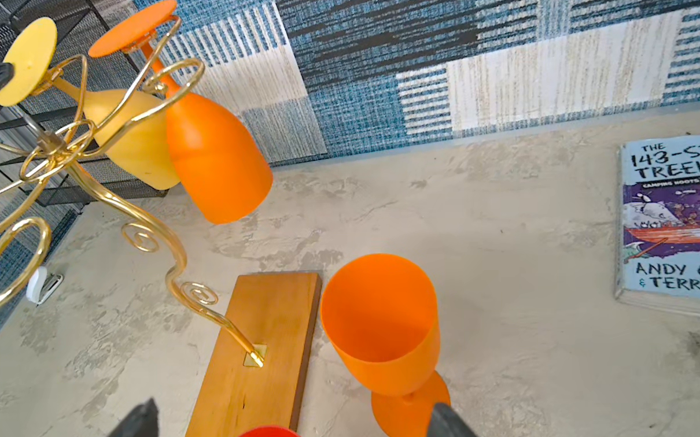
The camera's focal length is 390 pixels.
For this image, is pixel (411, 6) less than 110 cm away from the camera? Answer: Yes.
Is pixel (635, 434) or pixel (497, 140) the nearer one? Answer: pixel (635, 434)
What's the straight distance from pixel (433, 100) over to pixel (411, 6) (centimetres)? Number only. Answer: 13.6
